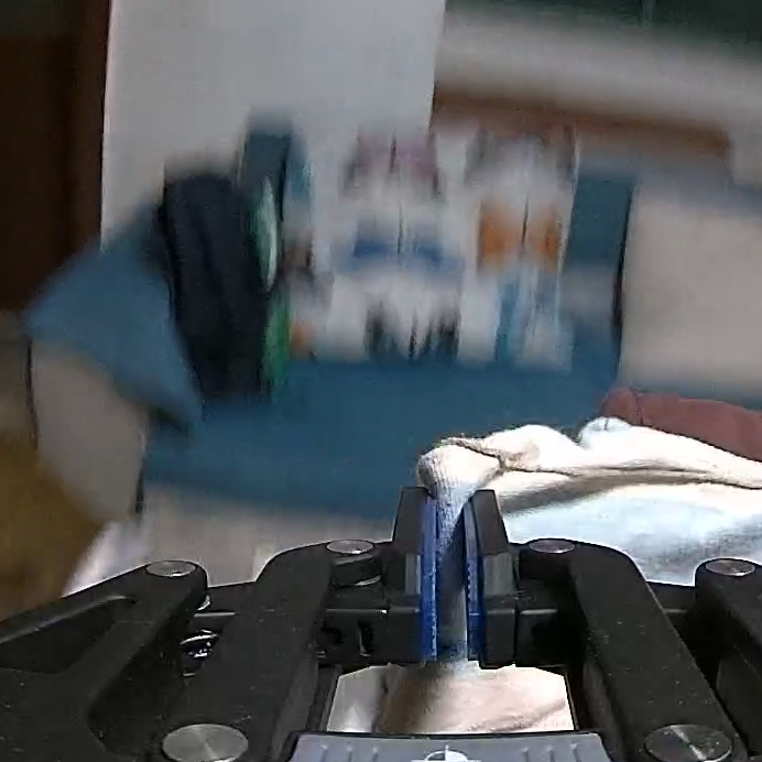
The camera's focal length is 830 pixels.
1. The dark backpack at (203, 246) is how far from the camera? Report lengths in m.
1.224 meters
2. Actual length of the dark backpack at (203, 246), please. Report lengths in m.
0.355 meters
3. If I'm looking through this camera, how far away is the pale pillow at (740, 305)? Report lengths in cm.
174.5 centimeters
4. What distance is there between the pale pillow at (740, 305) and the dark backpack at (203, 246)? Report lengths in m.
1.150 meters
